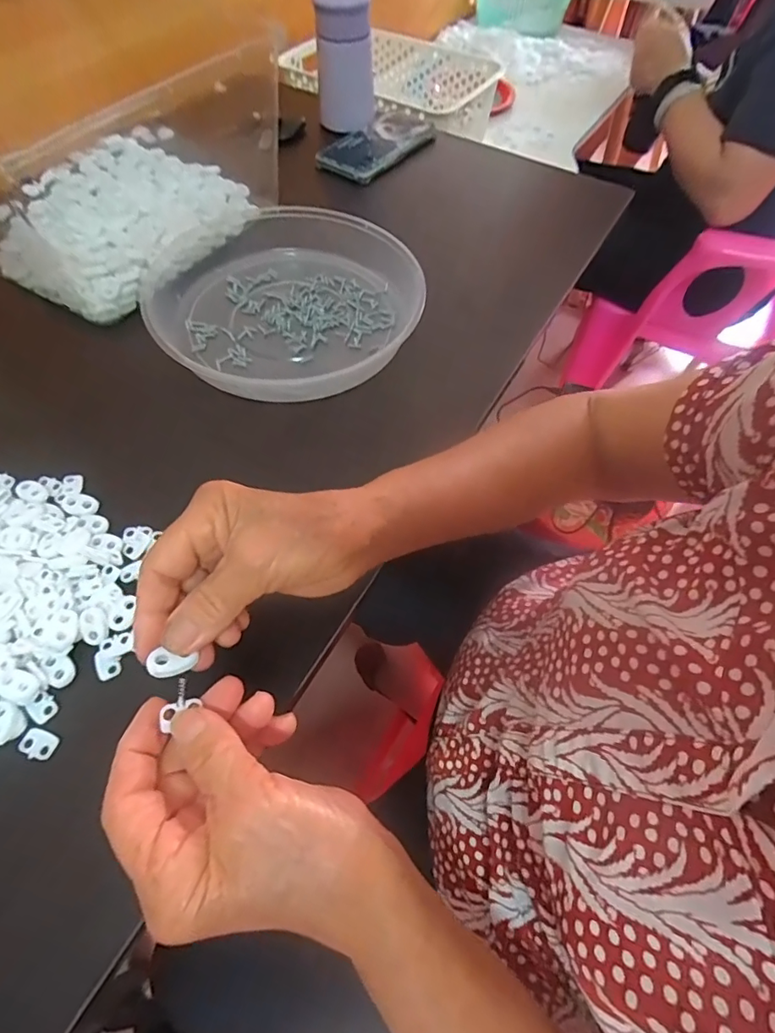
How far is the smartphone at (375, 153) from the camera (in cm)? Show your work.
Edges: (333, 174), (419, 118)
Real size across the view ≈ 12.9 cm
Size in the image = √((419 − 333)² + (174 − 118)²) = 103 px
Focal length ≈ 490 px
Distance = focal length × real size ÷ size in the image = 490 × 12.9 ÷ 103 = 61.4 cm
